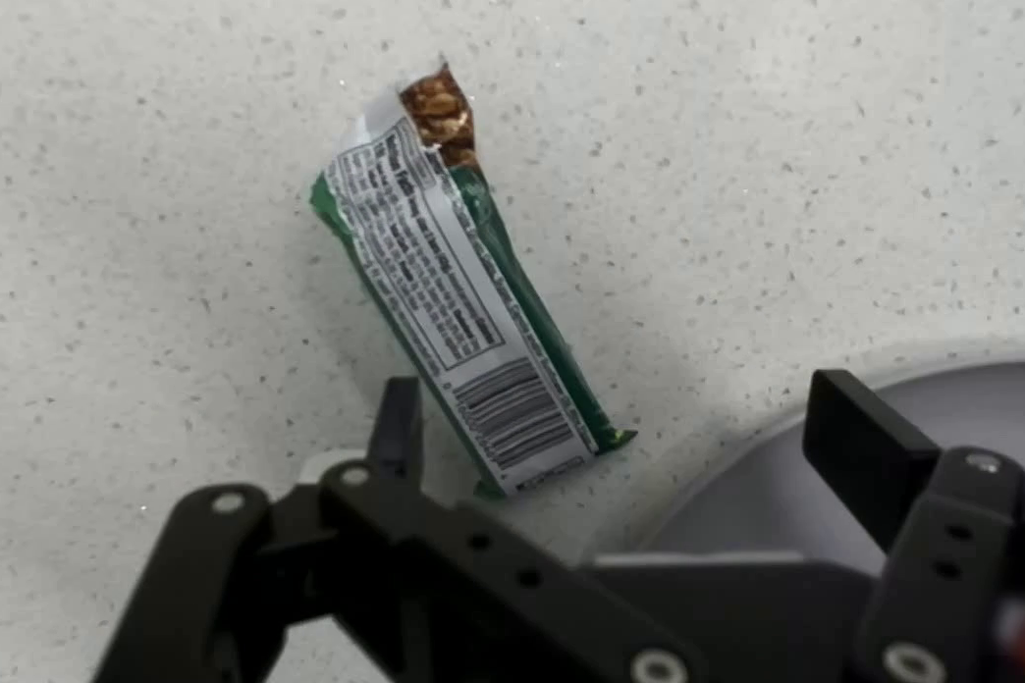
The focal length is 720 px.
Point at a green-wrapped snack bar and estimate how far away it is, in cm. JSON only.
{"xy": [401, 193], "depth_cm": 19.2}
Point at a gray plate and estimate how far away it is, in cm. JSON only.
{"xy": [1020, 409], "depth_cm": 23.6}
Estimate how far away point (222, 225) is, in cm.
21.2
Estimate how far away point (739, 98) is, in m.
0.204
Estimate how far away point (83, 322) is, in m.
0.221
